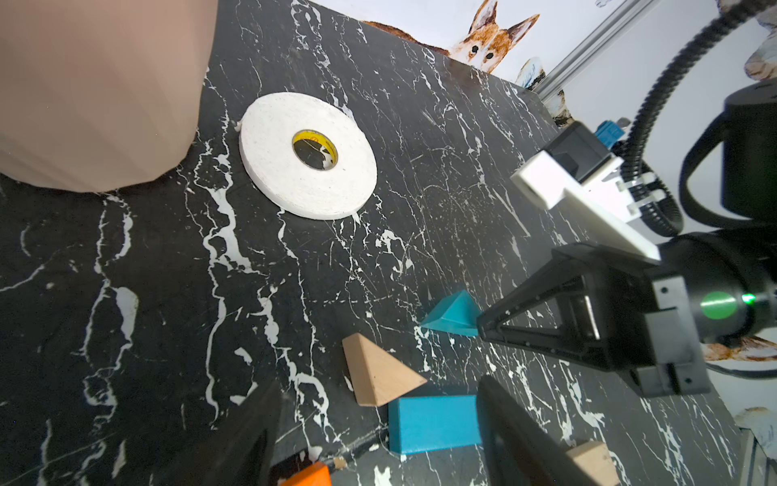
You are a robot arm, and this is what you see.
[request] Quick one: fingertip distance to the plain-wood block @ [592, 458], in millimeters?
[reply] 277 mm
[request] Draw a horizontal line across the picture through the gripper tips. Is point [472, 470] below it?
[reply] yes
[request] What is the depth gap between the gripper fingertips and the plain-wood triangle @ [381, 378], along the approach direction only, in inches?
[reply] 1.9 in
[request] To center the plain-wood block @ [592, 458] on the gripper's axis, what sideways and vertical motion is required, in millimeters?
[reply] right 191 mm; down 188 mm
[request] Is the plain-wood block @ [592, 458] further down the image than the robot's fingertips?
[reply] yes
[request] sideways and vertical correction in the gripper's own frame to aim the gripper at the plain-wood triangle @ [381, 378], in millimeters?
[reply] right 1 mm; down 59 mm
